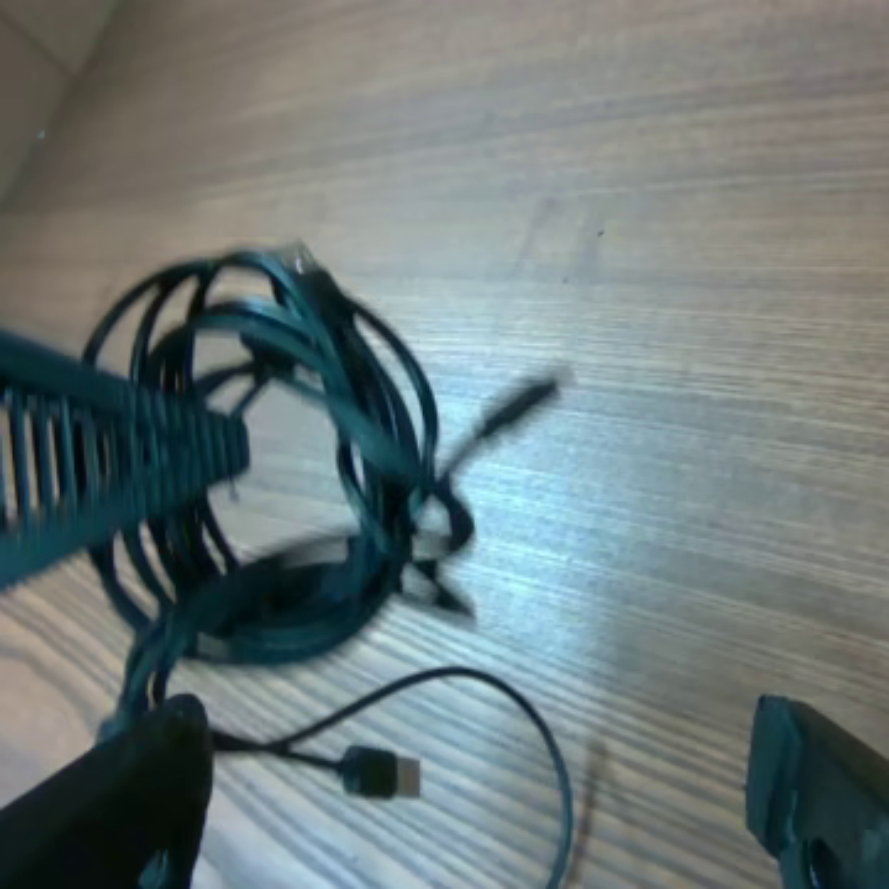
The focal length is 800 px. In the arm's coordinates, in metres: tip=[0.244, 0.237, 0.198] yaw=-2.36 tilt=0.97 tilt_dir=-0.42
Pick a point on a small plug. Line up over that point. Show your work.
Small plug: pixel (381, 776)
Going straight down, the gripper lands at: (790, 798)
Error right in the image ~ -0.165 m
Error up in the image ~ 0.010 m
Image right, in the arm's axes = (cos(yaw), sin(yaw)) = (cos(-2.36), sin(-2.36)) = (-0.710, -0.704)
Image up, in the arm's axes = (-sin(yaw), cos(yaw)) = (0.704, -0.710)
Move = error right * image right + error up * image up = -0.165 * (-0.710, -0.704) + 0.010 * (0.704, -0.710) = (0.124, 0.109) m
Goal = tip + move = (0.244, 0.237) + (0.124, 0.109) = (0.368, 0.346) m
Length of the move = sqrt(0.124**2 + 0.109**2) = 0.165 m
Lined up before moving (within 0.02 m)? 0.165 >= 0.02, so no
